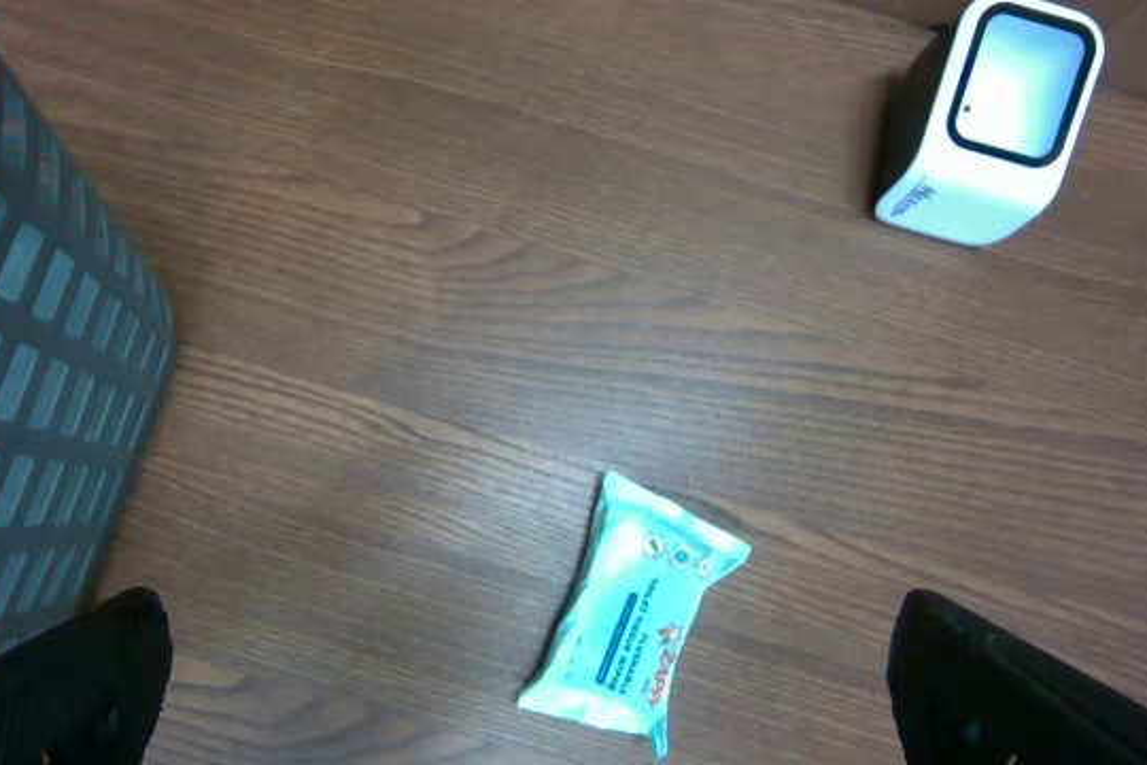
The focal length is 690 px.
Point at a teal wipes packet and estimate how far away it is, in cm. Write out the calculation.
Pixel: (659, 553)
Opposite edges: (595, 725), (680, 507)
Apparent span = sqrt((680 - 595)^2 + (725 - 507)^2) = 234 px
Real span: about 12.3 cm
Depth = focal length * real span / apparent span = 690 * 12.3 / 234 = 36.3 cm
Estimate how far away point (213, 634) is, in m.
0.369
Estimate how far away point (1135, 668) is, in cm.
41.0
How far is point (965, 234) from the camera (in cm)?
44.6
